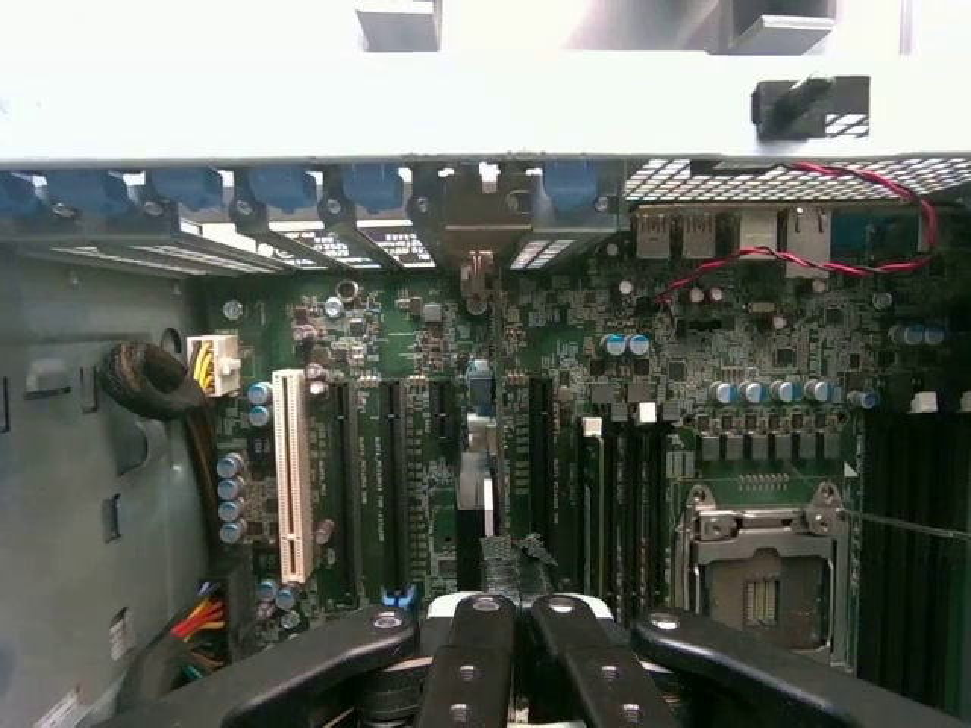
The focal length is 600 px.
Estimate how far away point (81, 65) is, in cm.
9.2
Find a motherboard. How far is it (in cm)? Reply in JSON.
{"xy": [592, 410], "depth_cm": 25.1}
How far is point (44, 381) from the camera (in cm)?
16.1
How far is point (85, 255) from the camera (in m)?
0.16
